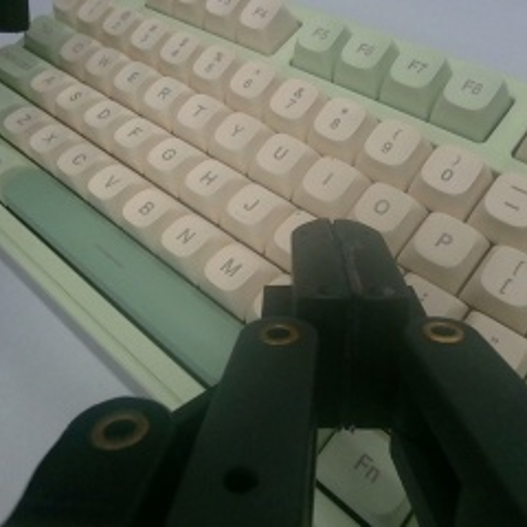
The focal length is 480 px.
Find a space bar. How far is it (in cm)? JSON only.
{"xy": [176, 315], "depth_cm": 13.1}
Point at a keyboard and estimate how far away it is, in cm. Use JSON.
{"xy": [181, 126], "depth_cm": 16.4}
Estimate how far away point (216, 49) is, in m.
0.173
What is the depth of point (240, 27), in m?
0.178
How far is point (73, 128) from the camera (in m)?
0.181
